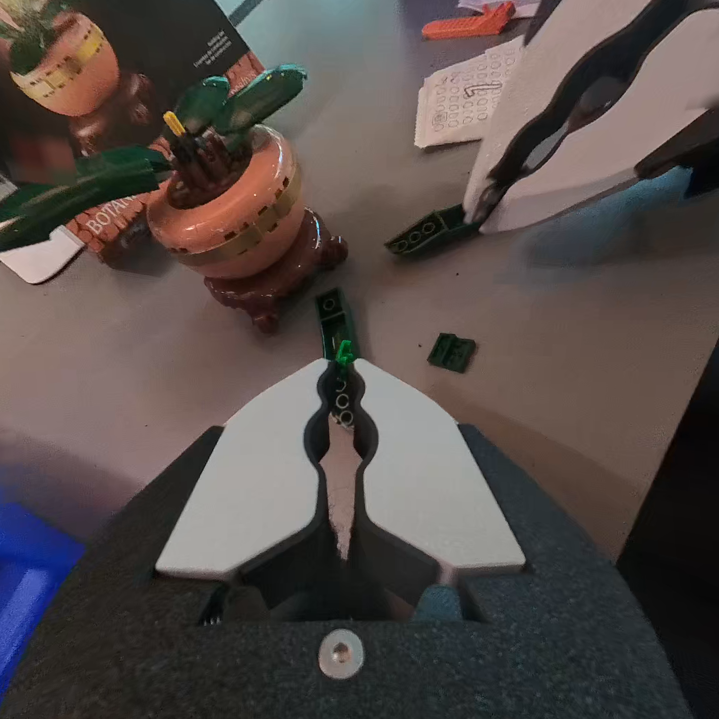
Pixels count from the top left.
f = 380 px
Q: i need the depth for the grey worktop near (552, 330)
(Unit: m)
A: 0.172 meters
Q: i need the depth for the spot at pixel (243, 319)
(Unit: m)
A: 0.236 meters
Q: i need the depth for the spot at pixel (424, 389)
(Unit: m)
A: 0.175 meters
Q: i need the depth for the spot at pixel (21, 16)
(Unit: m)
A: 0.234 meters
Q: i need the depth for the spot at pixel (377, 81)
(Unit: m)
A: 0.332 meters
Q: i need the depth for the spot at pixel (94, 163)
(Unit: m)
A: 0.162 meters
